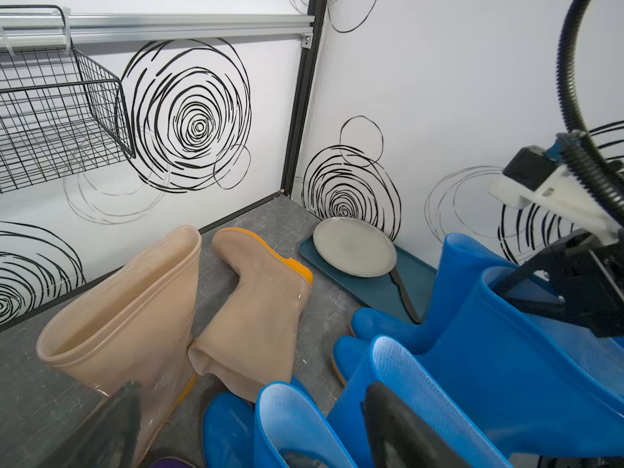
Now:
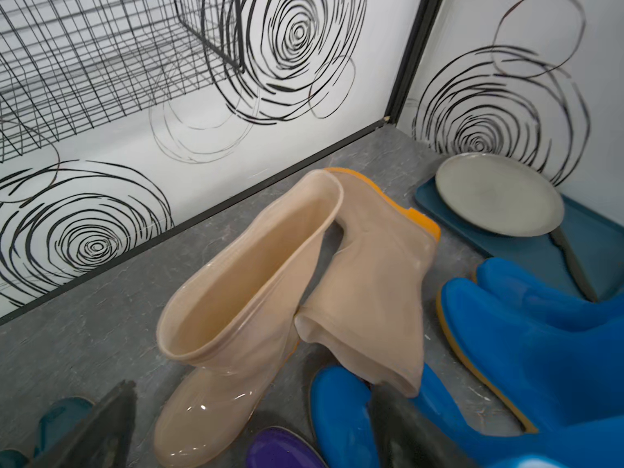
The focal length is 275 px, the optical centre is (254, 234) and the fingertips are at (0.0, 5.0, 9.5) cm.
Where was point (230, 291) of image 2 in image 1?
[106, 313]
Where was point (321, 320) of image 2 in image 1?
[210, 351]
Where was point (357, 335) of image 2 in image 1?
[239, 360]
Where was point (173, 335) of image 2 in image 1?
[51, 347]
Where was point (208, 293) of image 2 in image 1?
[86, 314]
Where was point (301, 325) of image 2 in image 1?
[196, 359]
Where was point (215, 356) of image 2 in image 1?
[85, 362]
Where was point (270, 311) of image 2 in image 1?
[143, 330]
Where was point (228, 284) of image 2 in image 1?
[106, 309]
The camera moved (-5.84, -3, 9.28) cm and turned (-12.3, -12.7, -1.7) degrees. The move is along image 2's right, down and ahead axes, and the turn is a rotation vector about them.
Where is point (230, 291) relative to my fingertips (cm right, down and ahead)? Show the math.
Same point in image 1: (106, 313)
Lens distortion: small
With the camera's turn undone = (106, 313) rotated by (12.3, 12.7, 1.7) degrees = (180, 245)
Disparity in x = 180 - 230 = -50 px
Pixels from centre = 180 - 254 = -74 px
Depth = (focal length · move right - pixels from centre · move ahead) / disparity = (275 · (-5.84) - (-74) · 9.28) / (-50) = (-1606 - (-686.72)) / (-50) = -919.28 / (-50) = 18.4 cm
Right of the camera ≈ -1.6 cm
Down from the camera ≈ 3.6 cm
Offset = (right, down, depth) - fingertips = (-1.6, 3.6, 18.4) - (0.0, 5.0, 9.5) = (-1.6, -1.4, 8.9) cm
Between the fingers? no
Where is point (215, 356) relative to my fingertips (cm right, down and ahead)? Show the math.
Same point in image 1: (85, 362)
Lens distortion: small
With the camera's turn undone = (85, 362) rotated by (12.3, 12.7, 1.7) degrees = (166, 284)
Disparity in y = 284 - 356 = -72 px
Pixels from centre = 284 - 234 = 50 px
Depth = (focal length · move down - pixels from centre · move ahead) / disparity = (275 · (-3) - 50 · 9.28) / (-72) = (-825 - 464) / (-72) = -1289 / (-72) = 17.9 cm
Right of the camera ≈ -2.5 cm
Down from the camera ≈ 7.4 cm
Offset = (right, down, depth) - fingertips = (-2.5, 7.4, 17.9) - (0.0, 5.0, 9.5) = (-2.5, 2.4, 8.4) cm
Between the fingers? no
